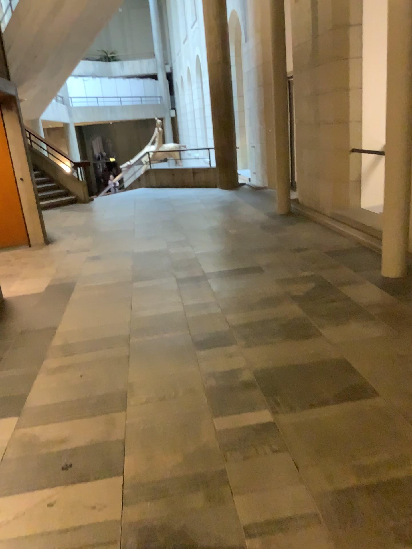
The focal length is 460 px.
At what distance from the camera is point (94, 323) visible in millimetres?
3744

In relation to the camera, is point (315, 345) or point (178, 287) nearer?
point (315, 345)

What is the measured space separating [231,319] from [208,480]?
1.67m

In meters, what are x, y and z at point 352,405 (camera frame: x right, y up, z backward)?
(0.76, -0.71, -2.38)

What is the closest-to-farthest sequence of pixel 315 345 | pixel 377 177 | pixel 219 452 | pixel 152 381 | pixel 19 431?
pixel 219 452
pixel 19 431
pixel 152 381
pixel 315 345
pixel 377 177

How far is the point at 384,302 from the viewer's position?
11.8 feet

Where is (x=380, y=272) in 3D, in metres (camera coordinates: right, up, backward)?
(1.58, -0.04, -4.14)

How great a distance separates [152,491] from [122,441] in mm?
387

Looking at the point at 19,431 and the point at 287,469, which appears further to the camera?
the point at 19,431

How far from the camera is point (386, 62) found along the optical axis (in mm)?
3773

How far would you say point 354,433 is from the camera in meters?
2.18

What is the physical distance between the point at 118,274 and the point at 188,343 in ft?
6.37

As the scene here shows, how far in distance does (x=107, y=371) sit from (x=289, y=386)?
3.85 feet

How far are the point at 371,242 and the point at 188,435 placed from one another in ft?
10.5

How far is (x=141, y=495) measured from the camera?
1931mm

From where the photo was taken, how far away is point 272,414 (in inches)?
93.6

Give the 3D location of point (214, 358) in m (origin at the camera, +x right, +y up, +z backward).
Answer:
(0.06, -0.59, -3.00)

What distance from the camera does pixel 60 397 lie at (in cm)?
272

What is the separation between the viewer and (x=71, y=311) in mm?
4074

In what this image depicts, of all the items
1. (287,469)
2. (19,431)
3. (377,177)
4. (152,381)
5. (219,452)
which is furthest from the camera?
(377,177)

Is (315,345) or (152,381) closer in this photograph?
(152,381)

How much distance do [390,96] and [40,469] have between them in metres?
3.60

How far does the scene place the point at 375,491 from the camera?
6.03ft
